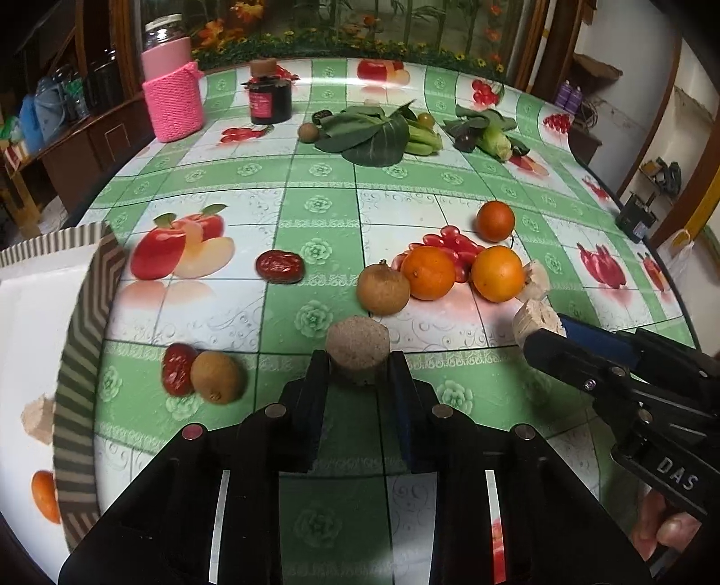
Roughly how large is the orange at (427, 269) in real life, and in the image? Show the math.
True size ≈ 3.0 cm
Endpoints: (418, 247), (440, 297)
Size in pixels = √((440 - 418)² + (297 - 247)²) = 55 px
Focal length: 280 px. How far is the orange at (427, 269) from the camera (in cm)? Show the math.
Depth = focal length · true size / size in pixels = 280 · 3.0 / 55 = 15.3 cm
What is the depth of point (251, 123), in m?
0.301
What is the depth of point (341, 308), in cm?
15.2
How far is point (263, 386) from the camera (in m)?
0.123
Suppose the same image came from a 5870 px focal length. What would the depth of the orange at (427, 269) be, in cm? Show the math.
Depth = focal length · true size / size in pixels = 5870 · 3.0 / 55 = 320.2 cm
